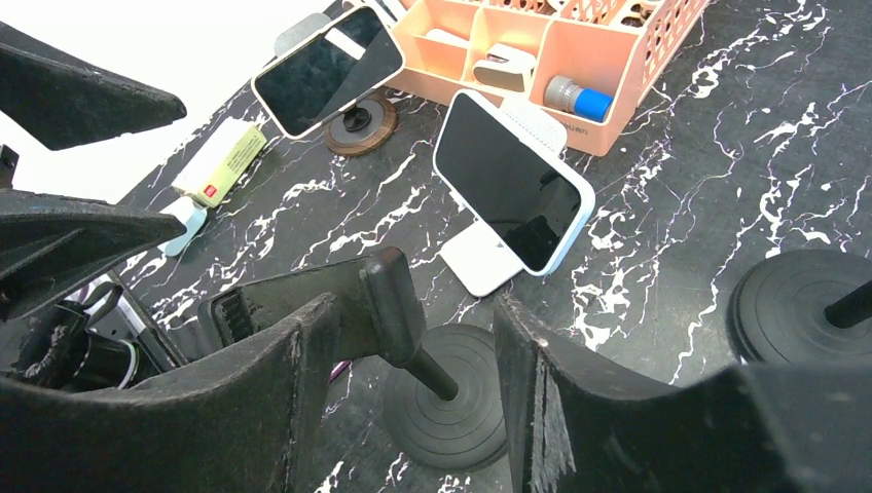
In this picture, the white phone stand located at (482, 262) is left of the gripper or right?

right

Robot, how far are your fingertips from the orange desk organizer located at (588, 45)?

35.3 centimetres

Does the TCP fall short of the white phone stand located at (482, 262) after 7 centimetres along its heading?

yes

